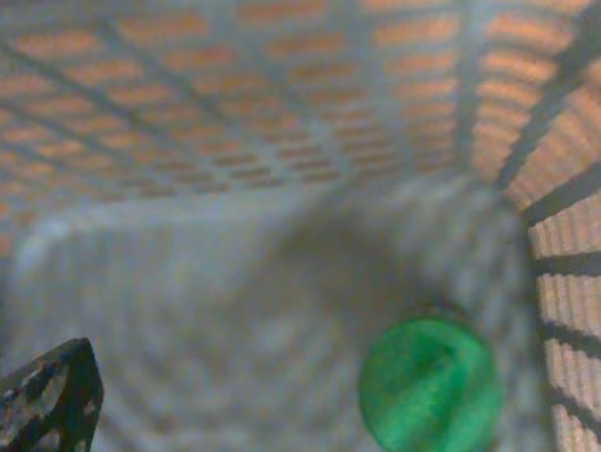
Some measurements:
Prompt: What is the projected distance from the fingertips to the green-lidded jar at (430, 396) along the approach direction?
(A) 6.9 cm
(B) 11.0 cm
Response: B

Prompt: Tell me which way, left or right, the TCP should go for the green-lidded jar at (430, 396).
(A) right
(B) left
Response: A

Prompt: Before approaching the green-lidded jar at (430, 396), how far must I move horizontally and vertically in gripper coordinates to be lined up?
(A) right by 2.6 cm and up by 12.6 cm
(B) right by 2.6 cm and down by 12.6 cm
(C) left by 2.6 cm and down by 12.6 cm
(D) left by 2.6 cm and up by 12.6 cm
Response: B

